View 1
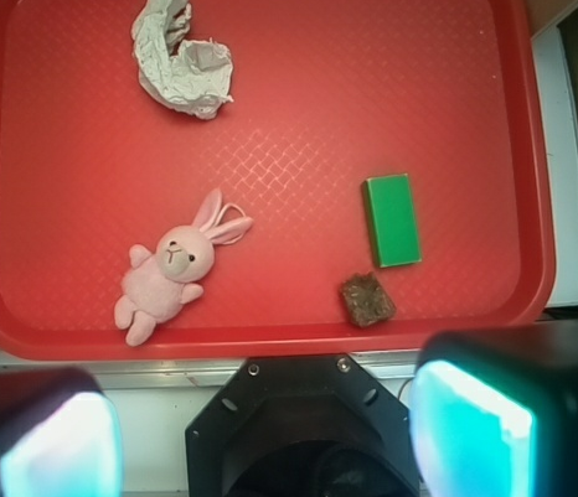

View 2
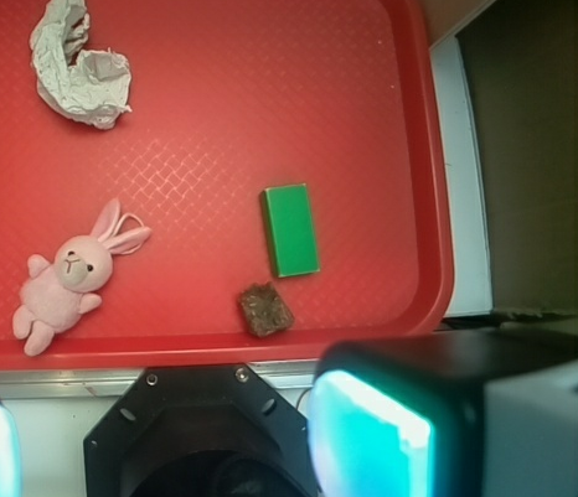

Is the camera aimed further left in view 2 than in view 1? no
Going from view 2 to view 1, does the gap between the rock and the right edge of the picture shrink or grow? shrink
